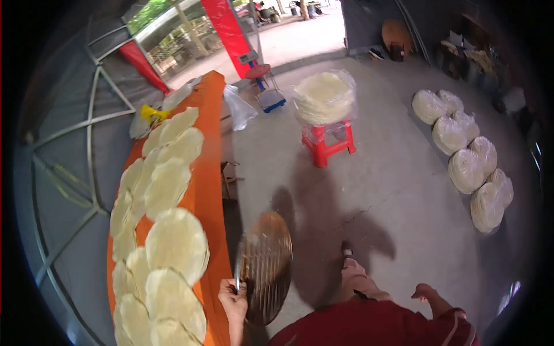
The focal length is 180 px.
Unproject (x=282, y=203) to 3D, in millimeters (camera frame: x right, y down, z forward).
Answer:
(-13, 220, 1304)

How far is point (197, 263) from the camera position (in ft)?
1.73

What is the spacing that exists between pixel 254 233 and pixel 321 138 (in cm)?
97.0

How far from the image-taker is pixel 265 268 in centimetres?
46.8

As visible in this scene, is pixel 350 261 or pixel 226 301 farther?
pixel 350 261

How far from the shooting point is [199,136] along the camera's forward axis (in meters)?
0.89

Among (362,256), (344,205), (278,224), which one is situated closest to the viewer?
(278,224)

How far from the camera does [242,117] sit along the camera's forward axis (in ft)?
6.25

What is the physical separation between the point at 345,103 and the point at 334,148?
0.43 m

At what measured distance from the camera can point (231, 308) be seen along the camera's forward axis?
0.906ft

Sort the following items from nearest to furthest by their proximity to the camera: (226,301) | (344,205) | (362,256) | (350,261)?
(226,301)
(350,261)
(362,256)
(344,205)

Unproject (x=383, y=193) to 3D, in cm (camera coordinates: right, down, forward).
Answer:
(74.6, 14.9, 117.4)

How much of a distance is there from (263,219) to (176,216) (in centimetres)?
43.3

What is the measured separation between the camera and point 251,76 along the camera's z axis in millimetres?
1662

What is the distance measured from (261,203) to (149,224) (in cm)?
88.1

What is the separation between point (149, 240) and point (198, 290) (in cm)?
36.7

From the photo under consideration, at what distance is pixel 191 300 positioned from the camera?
437mm

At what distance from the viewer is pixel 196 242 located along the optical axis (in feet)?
1.90

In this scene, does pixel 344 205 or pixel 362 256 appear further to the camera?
pixel 344 205

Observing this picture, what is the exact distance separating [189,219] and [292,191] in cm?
87.5

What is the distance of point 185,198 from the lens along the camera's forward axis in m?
0.69

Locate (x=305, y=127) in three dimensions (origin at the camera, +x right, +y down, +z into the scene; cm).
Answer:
(16.3, -34.6, 128.5)

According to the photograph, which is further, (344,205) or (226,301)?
(344,205)
